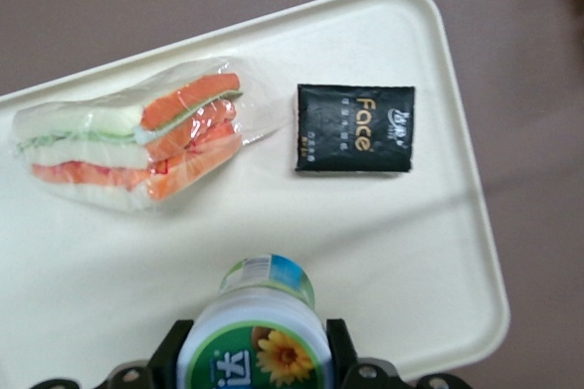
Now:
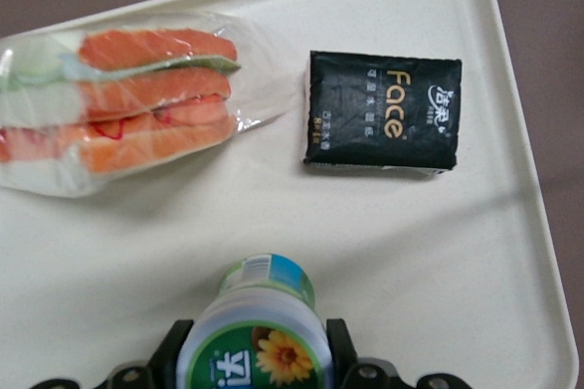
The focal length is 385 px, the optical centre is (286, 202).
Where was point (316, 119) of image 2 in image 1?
[303, 138]
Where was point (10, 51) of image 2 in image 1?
[90, 115]
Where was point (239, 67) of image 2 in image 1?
[241, 93]
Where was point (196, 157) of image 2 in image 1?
hidden
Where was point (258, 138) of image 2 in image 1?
[259, 150]
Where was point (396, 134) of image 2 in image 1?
[365, 148]
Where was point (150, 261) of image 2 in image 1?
[179, 247]
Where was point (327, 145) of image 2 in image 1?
[312, 158]
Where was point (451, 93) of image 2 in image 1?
[406, 114]
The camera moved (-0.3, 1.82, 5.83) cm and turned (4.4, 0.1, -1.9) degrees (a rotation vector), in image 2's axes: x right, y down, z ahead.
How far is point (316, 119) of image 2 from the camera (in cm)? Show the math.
Match in image 1: (303, 138)
Lens distortion: small
Without the rotation = (303, 138) rotated by (-4.4, -0.1, 1.9) degrees = (304, 169)
Disparity in y = 169 - 119 = 50 px
Pixels from centre = 169 - 202 = -33 px
Depth = (focal length * move down - pixels from centre * move ahead) / disparity = (385 * 1.82 - (-33) * 5.83) / 50 = (700.7 - (-192.39)) / 50 = 893.09 / 50 = 17.9 cm
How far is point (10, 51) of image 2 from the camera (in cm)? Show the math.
Match in image 1: (90, 115)
Lens distortion: small
Without the rotation = (90, 115) rotated by (-4.4, -0.1, 1.9) degrees = (95, 139)
Disparity in y = 139 - 51 = 88 px
Pixels from centre = 139 - 202 = -63 px
Depth = (focal length * move down - pixels from centre * move ahead) / disparity = (385 * 1.82 - (-63) * 5.83) / 88 = (700.7 - (-367.29)) / 88 = 1067.99 / 88 = 12.1 cm
